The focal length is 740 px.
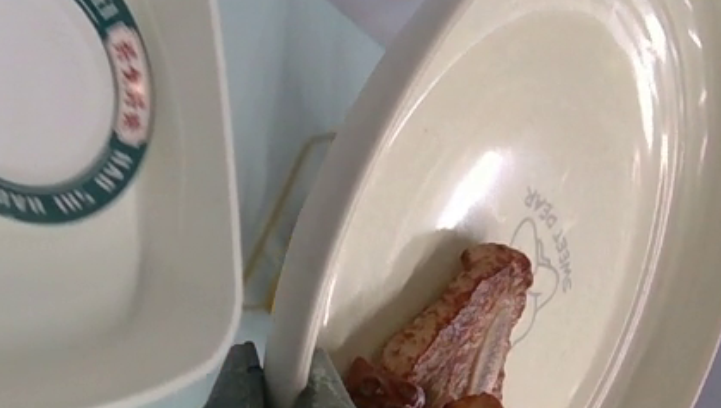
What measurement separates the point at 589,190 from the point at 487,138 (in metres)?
0.051

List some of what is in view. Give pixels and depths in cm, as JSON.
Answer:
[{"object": "cream plate", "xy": [592, 160], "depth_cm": 20.5}]

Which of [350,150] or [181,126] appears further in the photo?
[181,126]

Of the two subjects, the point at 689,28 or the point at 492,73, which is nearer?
the point at 492,73

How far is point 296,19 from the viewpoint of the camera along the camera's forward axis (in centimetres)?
78.3

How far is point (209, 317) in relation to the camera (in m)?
0.523

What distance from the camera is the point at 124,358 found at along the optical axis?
0.489 metres

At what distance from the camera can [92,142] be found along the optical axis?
52.4 cm

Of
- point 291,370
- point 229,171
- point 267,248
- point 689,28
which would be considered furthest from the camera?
point 267,248

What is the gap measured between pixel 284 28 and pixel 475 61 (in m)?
0.631

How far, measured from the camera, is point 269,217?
702mm

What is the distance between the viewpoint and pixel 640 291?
0.240 m

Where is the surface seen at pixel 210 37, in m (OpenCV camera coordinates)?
(-0.111, -0.121, 0.544)

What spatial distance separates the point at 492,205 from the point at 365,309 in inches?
1.82

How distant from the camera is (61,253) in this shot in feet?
1.616

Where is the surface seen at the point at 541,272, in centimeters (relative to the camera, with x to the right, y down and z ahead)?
(4.8, 1.9, 20.3)

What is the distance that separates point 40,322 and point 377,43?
23.05 inches

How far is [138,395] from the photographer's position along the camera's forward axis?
17.27 inches
